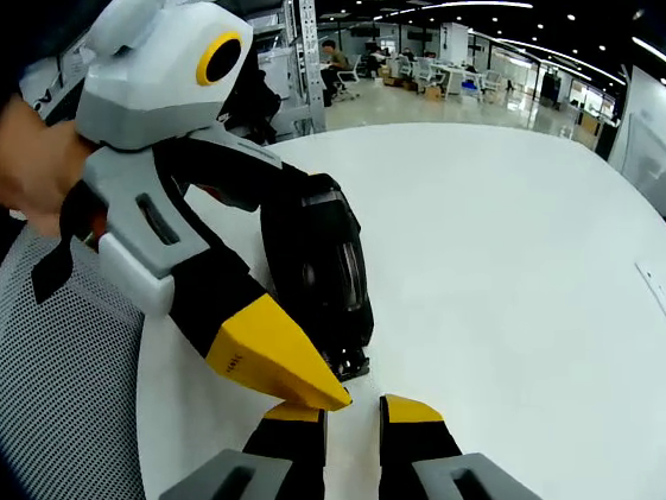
> At what distance from the camera does the spot at pixel [476, 235] appear? Report lengths in meters. Number only.
0.194
> By how much does the camera's distance to the spot at pixel [382, 211] exceed its distance to the spot at pixel [246, 377]? Report lengths in meters. Number only.
0.161
> For this photo, is the spot at pixel [374, 257] or the spot at pixel [317, 422] closer to the camera?
spot at pixel [317, 422]
> Which has the larger distance to the camera, the spot at pixel [553, 191] or the spot at pixel [429, 410]?
spot at pixel [553, 191]
